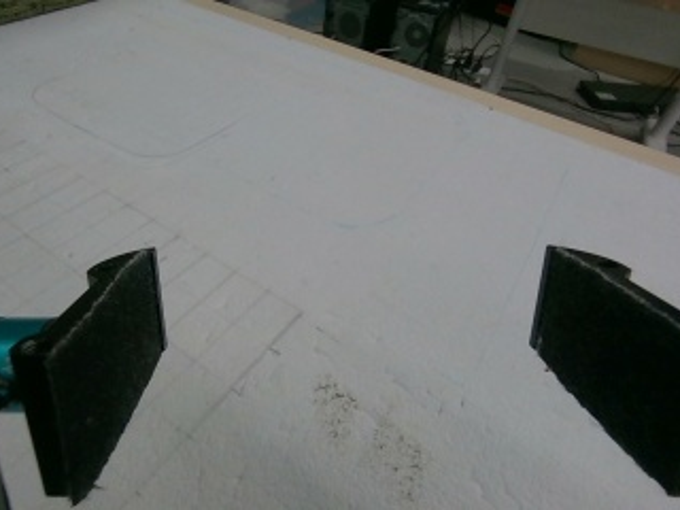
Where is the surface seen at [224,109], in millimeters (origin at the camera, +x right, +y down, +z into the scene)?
(-84, -105, 328)

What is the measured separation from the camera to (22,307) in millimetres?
189

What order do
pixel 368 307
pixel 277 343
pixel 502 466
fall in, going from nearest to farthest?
pixel 502 466 → pixel 277 343 → pixel 368 307

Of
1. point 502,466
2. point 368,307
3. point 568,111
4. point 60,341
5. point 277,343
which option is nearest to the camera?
point 60,341

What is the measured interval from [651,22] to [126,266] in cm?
189.2

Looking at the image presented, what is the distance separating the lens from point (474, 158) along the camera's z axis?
1.054 ft

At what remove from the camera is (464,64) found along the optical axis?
2033 millimetres

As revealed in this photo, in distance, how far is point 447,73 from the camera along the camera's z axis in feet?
6.50

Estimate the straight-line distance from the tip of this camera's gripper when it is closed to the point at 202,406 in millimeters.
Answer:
92

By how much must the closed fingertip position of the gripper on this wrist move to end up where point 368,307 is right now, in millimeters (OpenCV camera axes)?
(14, 18, 104)

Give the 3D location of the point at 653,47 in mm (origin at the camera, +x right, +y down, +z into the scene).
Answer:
(989, -659, 1551)

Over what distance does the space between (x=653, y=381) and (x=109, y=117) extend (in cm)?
32.7

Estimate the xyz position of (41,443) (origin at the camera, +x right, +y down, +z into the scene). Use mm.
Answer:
(-40, 25, 58)

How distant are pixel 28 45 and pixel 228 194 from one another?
0.880 ft

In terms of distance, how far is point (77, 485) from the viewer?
6.2 cm

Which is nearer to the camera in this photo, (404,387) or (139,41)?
(404,387)

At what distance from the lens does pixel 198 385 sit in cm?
17.6

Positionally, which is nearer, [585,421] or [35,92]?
[585,421]

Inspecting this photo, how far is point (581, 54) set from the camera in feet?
7.41

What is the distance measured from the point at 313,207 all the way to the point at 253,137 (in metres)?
0.08

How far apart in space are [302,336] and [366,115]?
0.668 feet

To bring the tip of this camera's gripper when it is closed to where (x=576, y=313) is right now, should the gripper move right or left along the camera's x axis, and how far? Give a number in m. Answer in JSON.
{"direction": "right", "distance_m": 0.046}

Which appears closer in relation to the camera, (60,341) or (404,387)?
(60,341)

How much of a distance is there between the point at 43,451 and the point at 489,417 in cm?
16.5

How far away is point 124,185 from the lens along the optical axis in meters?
0.25

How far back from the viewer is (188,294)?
0.21 metres

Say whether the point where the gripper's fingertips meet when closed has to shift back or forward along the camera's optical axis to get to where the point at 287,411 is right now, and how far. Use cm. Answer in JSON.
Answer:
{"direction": "forward", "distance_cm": 6.2}
